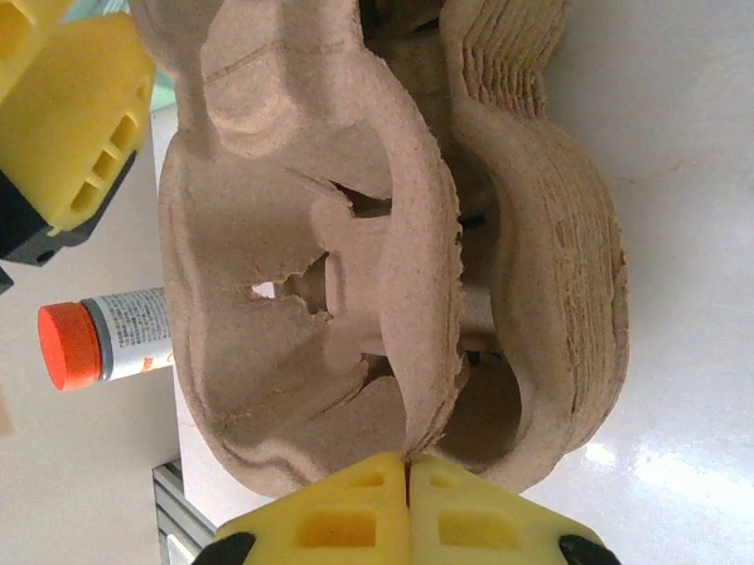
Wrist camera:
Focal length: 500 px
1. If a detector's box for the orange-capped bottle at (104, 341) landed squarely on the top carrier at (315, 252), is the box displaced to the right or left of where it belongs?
Right.
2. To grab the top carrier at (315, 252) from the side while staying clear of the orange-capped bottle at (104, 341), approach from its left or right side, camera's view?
Right.
